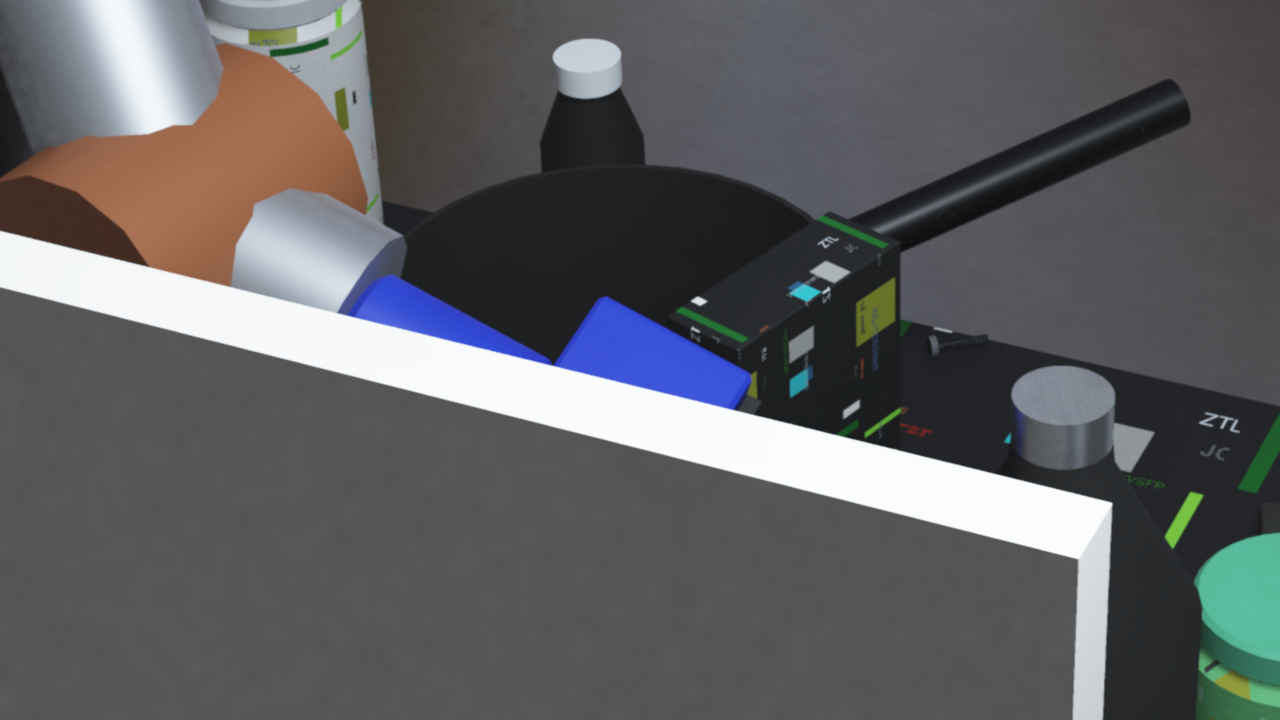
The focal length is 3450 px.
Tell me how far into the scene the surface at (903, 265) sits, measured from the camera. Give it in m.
about 3.25 metres
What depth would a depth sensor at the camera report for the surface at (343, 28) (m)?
about 1.58 metres
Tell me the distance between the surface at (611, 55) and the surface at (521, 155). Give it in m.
about 1.93 metres
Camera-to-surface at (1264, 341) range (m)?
about 3.12 metres
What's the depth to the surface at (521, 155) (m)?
about 3.44 metres
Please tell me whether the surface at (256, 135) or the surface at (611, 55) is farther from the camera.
the surface at (611, 55)
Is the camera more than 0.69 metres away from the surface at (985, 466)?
yep
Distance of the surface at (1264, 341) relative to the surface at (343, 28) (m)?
about 1.70 metres
